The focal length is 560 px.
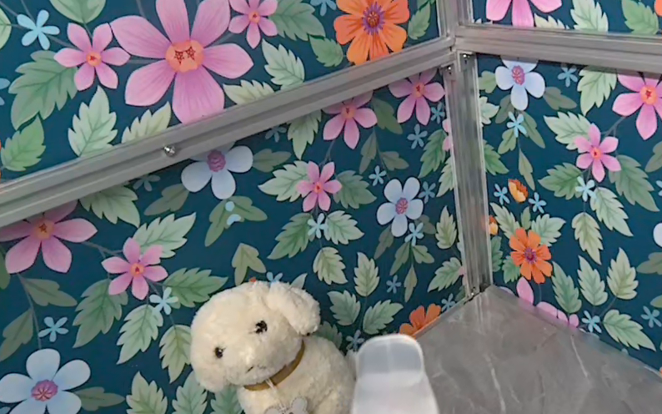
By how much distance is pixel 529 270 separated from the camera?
0.856 metres

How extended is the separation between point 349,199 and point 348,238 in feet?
0.182

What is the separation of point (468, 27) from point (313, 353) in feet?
1.511

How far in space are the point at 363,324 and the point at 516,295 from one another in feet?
0.857

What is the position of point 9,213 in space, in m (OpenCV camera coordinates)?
(-0.292, 0.007, 0.552)

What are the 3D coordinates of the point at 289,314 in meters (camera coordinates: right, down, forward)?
(-0.044, 0.119, 0.669)

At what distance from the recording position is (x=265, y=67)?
68.0cm

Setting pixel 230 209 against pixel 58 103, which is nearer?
pixel 58 103

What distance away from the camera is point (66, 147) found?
59.3cm

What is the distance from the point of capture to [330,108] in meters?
0.748

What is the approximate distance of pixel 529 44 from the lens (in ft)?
2.271

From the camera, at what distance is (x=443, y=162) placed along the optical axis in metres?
0.878

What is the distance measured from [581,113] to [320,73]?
0.331 metres

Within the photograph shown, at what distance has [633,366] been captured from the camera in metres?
0.718

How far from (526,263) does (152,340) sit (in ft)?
1.813

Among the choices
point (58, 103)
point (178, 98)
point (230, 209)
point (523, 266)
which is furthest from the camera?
point (523, 266)

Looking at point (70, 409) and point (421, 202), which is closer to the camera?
point (70, 409)

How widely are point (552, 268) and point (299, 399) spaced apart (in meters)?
0.414

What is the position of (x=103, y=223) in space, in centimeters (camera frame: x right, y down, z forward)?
(-24.1, 1.8, 63.6)

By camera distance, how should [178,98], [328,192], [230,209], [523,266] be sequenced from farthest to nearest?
[523,266] > [328,192] > [230,209] > [178,98]

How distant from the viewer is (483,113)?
2.726 ft

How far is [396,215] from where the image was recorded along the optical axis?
85.4 centimetres

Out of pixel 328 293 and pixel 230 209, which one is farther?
pixel 328 293
